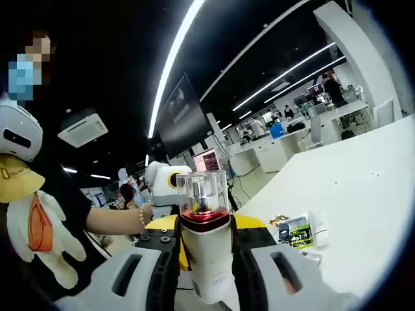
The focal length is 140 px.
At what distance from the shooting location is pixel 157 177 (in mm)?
210

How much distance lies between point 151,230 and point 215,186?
54mm

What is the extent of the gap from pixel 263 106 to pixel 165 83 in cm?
440.8

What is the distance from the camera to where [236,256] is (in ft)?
0.199

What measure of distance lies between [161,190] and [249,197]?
2.498m

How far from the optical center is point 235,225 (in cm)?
8.8

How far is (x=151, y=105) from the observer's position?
302.4 centimetres

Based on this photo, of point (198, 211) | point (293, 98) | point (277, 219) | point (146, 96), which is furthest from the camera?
point (293, 98)

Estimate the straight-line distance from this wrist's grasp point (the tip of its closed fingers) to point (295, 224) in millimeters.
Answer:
422

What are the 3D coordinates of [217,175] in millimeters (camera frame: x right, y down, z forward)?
(8, 13, 90)

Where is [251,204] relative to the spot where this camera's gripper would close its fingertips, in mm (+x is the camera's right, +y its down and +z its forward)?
(243, 215, 574)

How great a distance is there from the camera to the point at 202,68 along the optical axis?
2623mm

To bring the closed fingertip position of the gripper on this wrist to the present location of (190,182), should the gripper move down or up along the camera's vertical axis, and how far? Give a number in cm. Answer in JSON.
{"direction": "up", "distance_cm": 3.7}

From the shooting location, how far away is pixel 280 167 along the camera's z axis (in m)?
2.632

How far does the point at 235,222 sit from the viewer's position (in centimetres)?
9.1

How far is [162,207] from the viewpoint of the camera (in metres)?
0.200

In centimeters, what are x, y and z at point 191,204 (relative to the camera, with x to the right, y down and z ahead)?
(-1.0, 3.5, 9.2)

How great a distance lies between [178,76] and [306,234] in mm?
3166

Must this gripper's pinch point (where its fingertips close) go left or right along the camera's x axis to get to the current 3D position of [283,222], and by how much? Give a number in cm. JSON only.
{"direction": "right", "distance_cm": 28.4}

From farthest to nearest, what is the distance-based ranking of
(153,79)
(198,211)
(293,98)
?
(293,98)
(153,79)
(198,211)

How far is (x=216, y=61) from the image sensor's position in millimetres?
2483

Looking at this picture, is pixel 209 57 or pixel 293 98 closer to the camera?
pixel 209 57

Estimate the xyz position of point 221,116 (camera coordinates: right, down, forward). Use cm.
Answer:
(66.1, -166.0, 554.1)

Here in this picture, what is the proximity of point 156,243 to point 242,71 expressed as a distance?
13.583ft

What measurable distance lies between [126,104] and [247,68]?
326.7cm

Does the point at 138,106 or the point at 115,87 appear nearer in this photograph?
the point at 115,87
